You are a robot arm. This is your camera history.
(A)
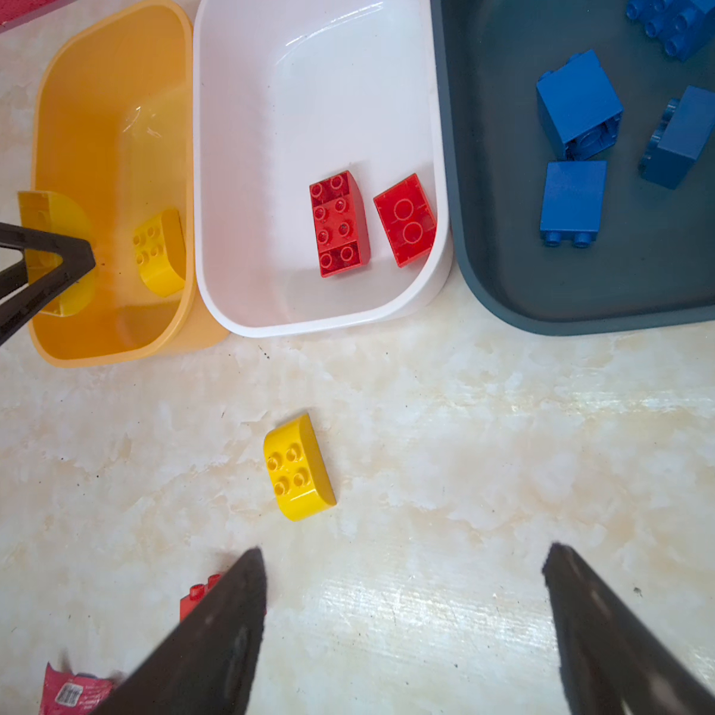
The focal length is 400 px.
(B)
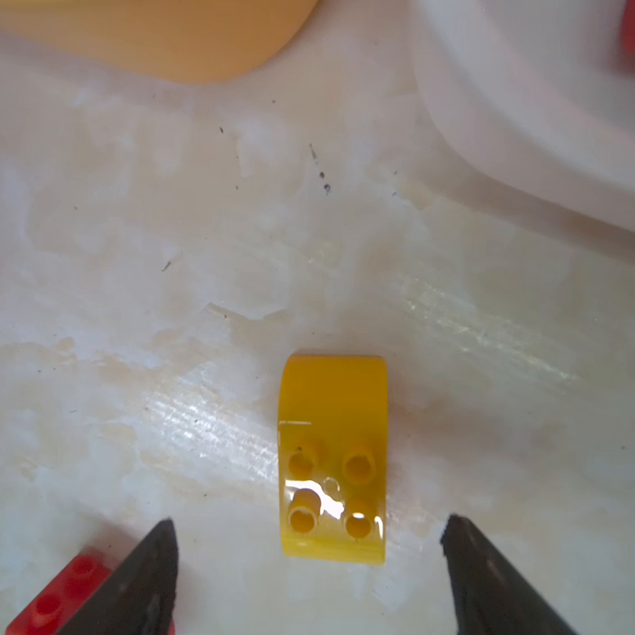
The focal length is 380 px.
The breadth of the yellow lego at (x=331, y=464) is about 0.03 meters.
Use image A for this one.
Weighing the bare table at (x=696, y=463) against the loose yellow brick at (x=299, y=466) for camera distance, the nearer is the bare table.
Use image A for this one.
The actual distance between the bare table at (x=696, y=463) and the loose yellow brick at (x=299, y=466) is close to 0.23 meters.
